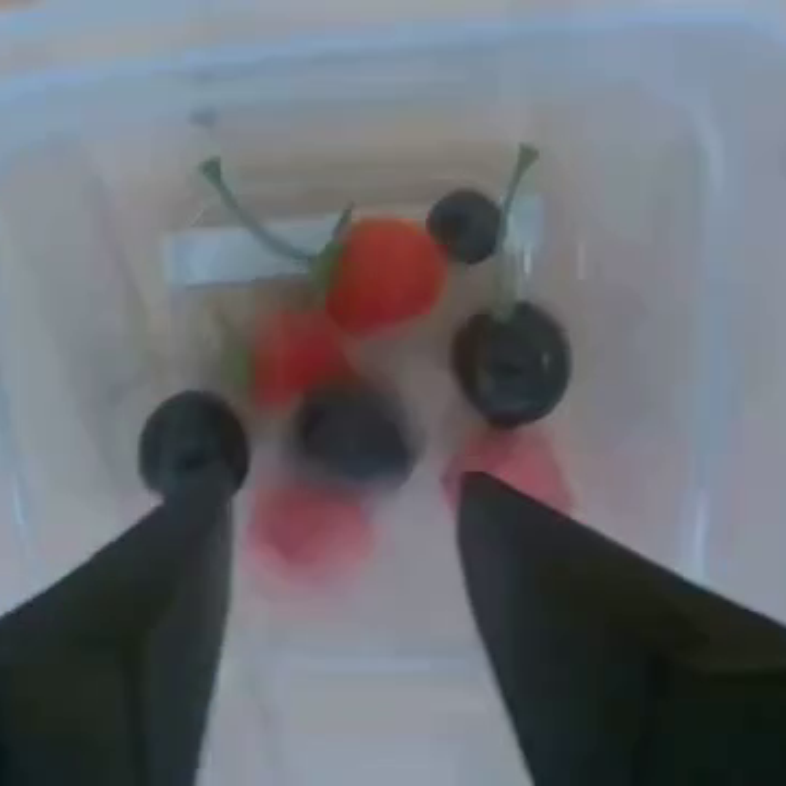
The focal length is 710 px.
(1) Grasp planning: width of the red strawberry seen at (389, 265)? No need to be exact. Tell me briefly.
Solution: The true width of the red strawberry seen at (389, 265) is 22 millimeters.
